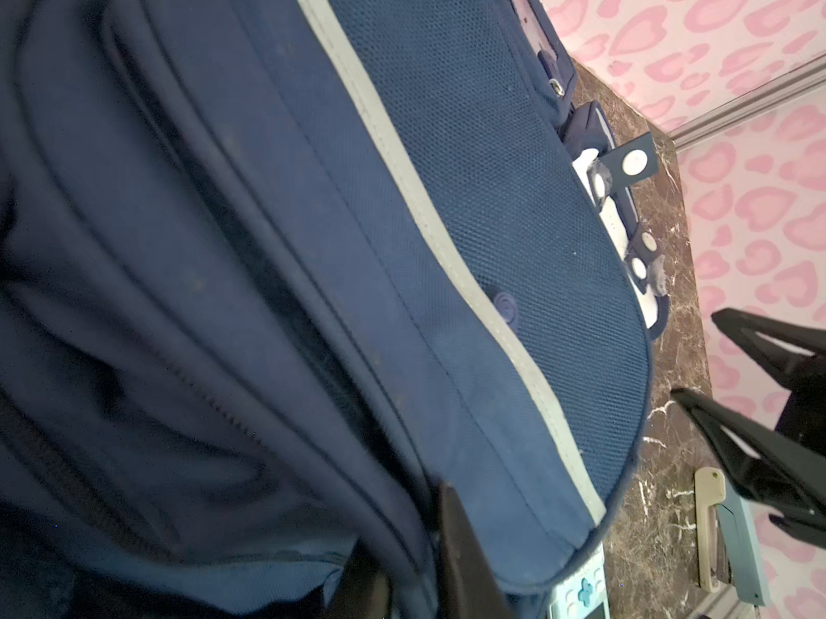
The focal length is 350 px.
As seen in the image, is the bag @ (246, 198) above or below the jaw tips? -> In the image, the bag @ (246, 198) is above the jaw tips.
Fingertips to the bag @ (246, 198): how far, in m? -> Straight-line range from the fingertips to the bag @ (246, 198): 0.082 m.
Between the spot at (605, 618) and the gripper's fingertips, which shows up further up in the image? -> The gripper's fingertips are further up in the image.
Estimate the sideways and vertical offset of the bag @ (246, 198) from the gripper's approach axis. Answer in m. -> Aligning the claw with the bag @ (246, 198) in the gripper's own frame takes 0.031 m to the left and 0.076 m up.
